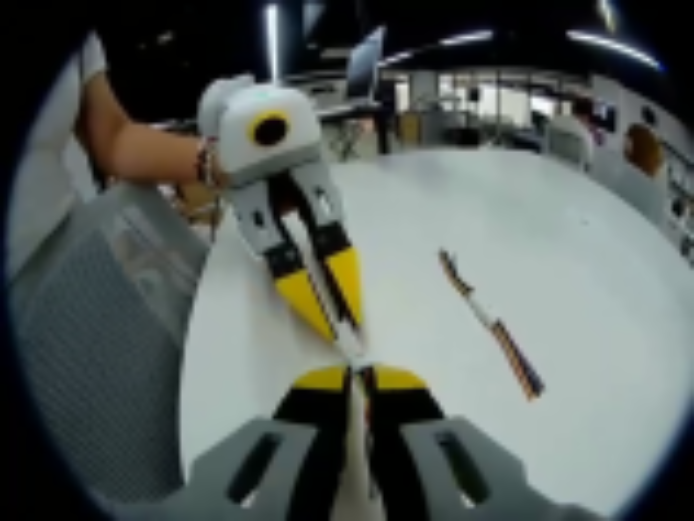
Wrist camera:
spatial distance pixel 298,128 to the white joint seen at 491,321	7.5 in.
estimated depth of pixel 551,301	6.0 in.
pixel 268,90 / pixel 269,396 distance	8.0 in.
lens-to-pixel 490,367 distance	4.9 in.
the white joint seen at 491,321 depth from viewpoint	5.6 in.
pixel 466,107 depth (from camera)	155.5 in.
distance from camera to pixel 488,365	4.9 in.
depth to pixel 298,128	5.1 in.
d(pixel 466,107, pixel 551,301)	228.3 in.
